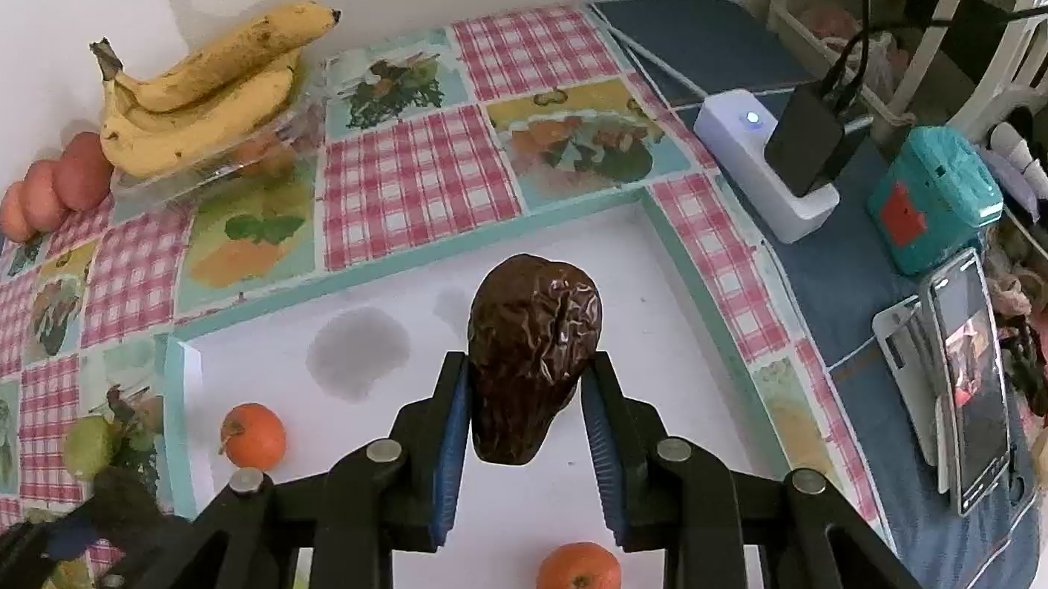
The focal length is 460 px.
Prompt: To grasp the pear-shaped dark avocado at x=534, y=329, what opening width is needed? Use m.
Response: 0.027 metres

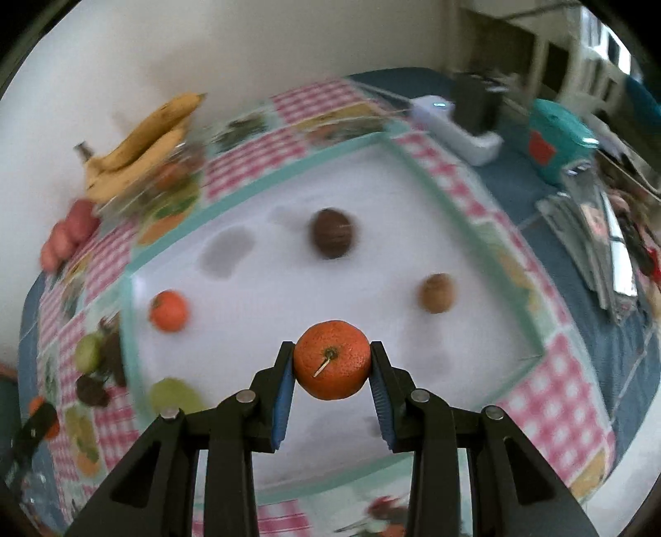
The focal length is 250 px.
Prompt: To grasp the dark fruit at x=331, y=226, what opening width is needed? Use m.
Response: 0.030 metres

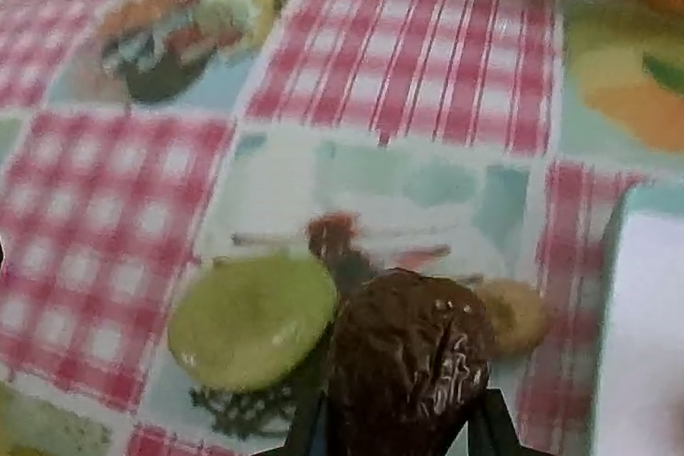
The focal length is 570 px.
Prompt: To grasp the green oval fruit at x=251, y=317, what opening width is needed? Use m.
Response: 0.050 metres

